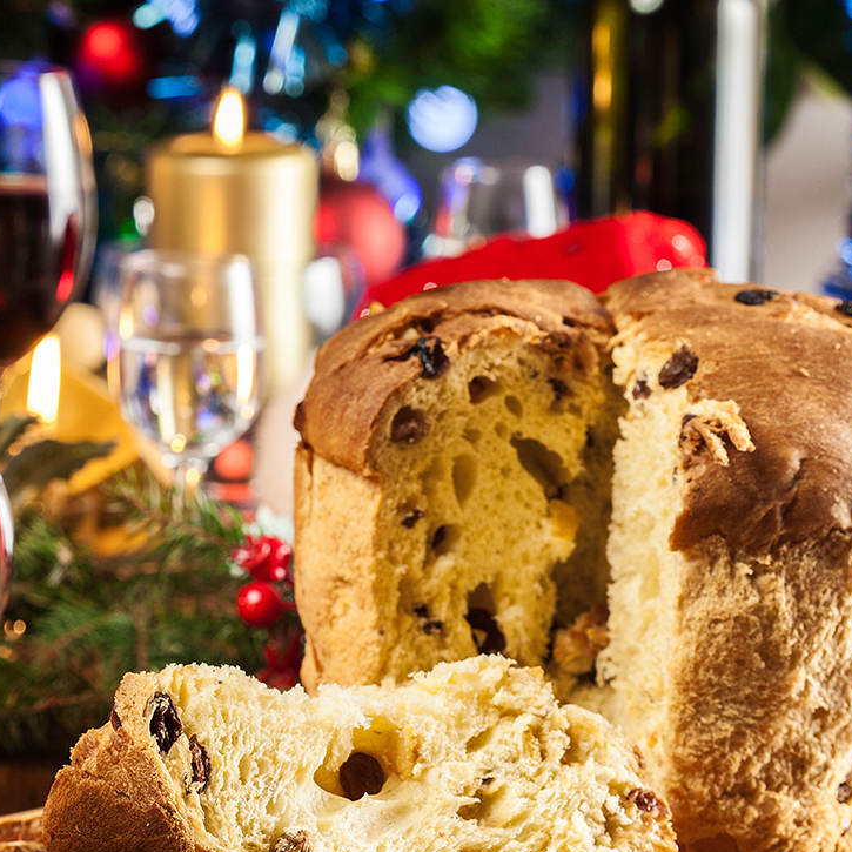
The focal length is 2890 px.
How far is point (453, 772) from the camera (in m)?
0.694
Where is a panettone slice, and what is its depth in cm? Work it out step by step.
Position in the image: (354, 817)
Endpoints: (44, 817), (664, 822)
Apparent size = √((664 − 44)² + (822 − 817)²) = 620 px
Actual size ≈ 14.6 cm
Distance = focal length × actual size / apparent size = 2890 × 14.6 / 620 = 68.1 cm
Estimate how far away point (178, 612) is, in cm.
88.4
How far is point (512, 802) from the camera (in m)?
0.692
